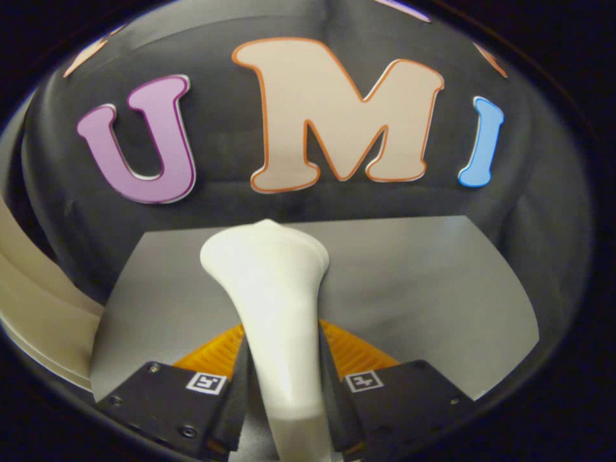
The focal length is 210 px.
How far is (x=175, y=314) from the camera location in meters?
0.147

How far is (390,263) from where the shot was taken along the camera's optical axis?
21.0 cm

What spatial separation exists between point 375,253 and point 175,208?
0.389m

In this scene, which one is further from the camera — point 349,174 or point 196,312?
point 349,174

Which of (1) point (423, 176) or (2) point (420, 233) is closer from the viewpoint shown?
(2) point (420, 233)

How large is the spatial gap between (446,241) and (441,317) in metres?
0.131

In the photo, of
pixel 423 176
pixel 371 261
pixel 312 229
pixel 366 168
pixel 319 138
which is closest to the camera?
pixel 371 261

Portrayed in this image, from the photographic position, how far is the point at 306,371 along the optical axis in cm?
8.9

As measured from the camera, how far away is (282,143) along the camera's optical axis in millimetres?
309

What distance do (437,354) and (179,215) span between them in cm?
49.3

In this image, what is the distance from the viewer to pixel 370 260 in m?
0.212

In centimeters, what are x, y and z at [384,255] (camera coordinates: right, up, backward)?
(8.4, -3.0, -21.9)

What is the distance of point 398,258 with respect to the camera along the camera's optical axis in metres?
0.216

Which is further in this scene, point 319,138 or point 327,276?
point 319,138

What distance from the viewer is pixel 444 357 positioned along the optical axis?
11.9 cm

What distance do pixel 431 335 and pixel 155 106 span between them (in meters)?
0.495

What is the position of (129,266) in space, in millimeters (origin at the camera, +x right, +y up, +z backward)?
(-218, -48, -186)

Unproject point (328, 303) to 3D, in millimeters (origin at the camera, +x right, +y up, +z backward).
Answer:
(19, -71, -170)

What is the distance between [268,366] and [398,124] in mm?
414

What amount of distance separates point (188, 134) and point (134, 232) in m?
0.322

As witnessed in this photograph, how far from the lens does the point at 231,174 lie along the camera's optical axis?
34.2cm

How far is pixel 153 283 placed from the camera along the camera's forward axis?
0.560 feet

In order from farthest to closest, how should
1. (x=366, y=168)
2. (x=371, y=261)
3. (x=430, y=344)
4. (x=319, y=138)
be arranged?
(x=366, y=168) > (x=319, y=138) > (x=371, y=261) > (x=430, y=344)
